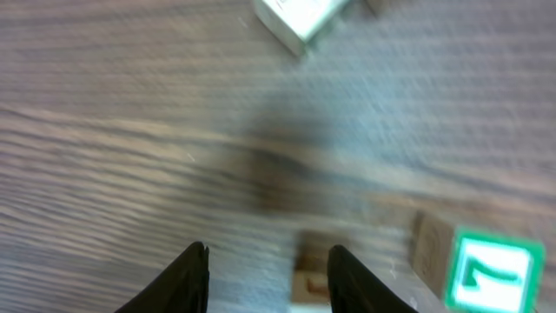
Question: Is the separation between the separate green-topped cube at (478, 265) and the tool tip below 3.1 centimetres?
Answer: no

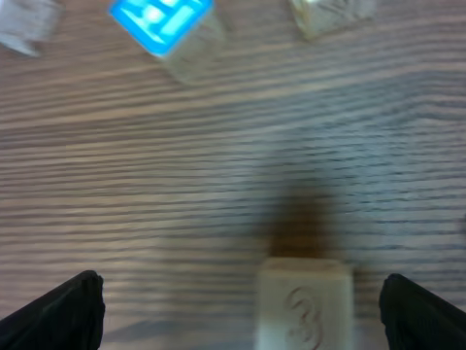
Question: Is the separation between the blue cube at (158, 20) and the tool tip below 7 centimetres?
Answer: no

